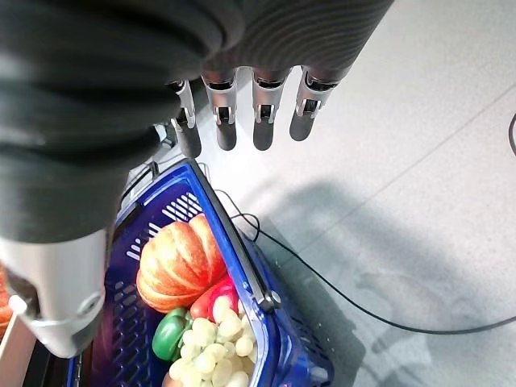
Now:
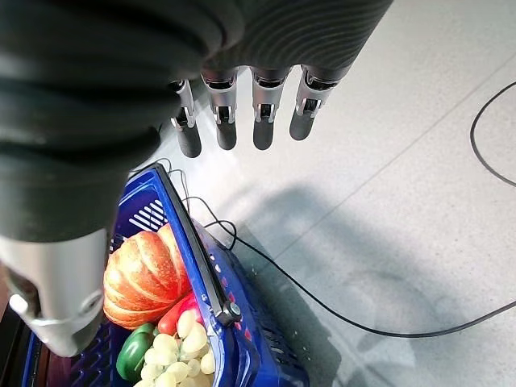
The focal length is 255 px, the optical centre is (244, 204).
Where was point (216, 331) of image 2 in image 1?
[259, 317]
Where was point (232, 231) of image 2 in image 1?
[255, 224]
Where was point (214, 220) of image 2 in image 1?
[238, 213]
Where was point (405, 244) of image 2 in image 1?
[436, 242]
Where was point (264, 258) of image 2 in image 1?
[287, 251]
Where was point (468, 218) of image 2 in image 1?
[502, 217]
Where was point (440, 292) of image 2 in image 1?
[471, 291]
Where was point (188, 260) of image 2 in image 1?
[226, 250]
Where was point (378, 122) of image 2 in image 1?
[410, 116]
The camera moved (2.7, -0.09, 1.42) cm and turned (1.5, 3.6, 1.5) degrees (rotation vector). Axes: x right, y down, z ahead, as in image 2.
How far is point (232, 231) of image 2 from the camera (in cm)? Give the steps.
In image 1: (255, 224)
Lens distortion: small
Without the rotation = (255, 224) rotated by (-1.5, -3.6, -1.5) degrees = (240, 231)
Parallax in x = 240 - 232 = 8 px, too small to triangulate
Depth by eye ~ 83.5 cm
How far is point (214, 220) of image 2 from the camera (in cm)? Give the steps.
In image 1: (238, 213)
Lens distortion: small
Without the rotation = (238, 213) rotated by (-1.5, -3.6, -1.5) degrees = (222, 220)
Parallax in x = 222 - 214 = 8 px, too small to triangulate
Depth by eye ~ 90.5 cm
